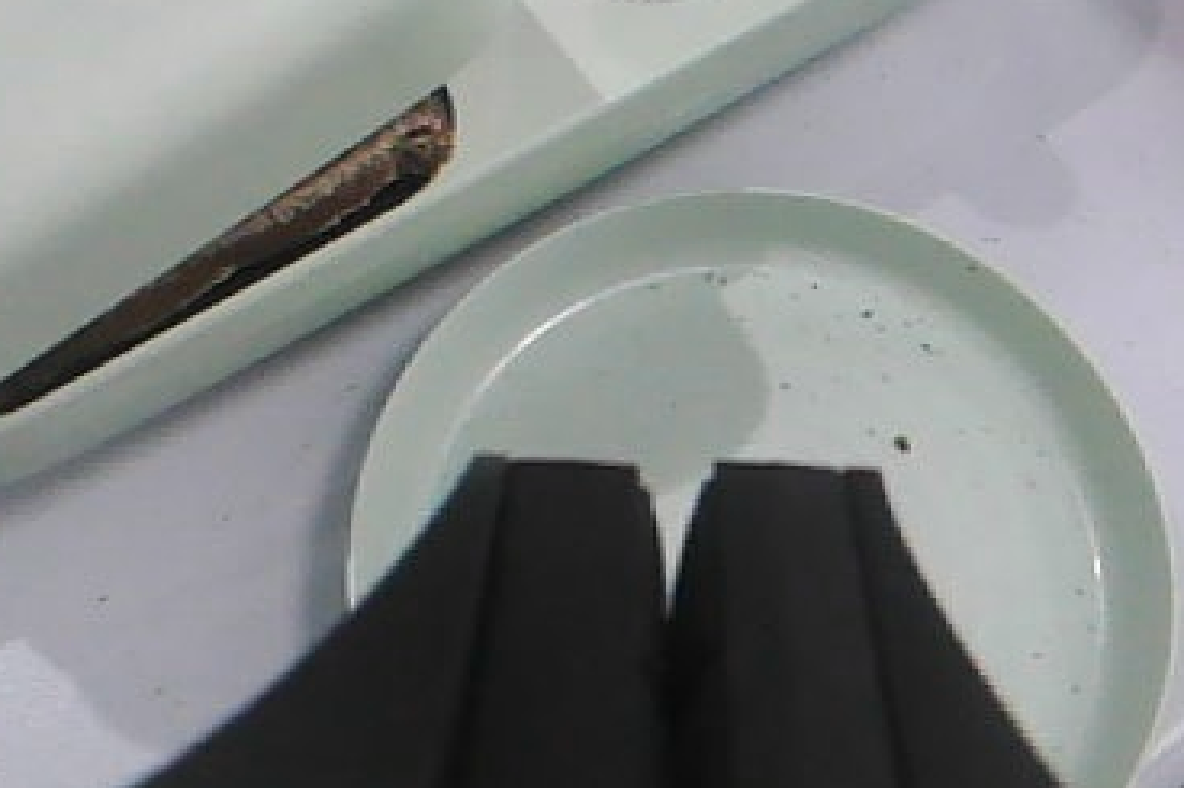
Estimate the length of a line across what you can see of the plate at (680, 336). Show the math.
Physical span ≈ 18.0 cm
Edges: (422, 346), (1168, 570)
Span in the image = √((1168 − 422)² + (570 − 346)²) = 779 px
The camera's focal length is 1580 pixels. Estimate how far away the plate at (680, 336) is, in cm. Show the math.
Distance from the camera = focal length × physical span ÷ span in the image = 1580 × 18.0 ÷ 779 = 36.5 cm
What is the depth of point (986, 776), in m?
0.081
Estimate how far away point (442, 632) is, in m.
0.090
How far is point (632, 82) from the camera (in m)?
0.375
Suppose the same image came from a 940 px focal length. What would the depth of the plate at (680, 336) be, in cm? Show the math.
Distance from the camera = focal length × physical span ÷ span in the image = 940 × 18.0 ÷ 779 = 21.7 cm
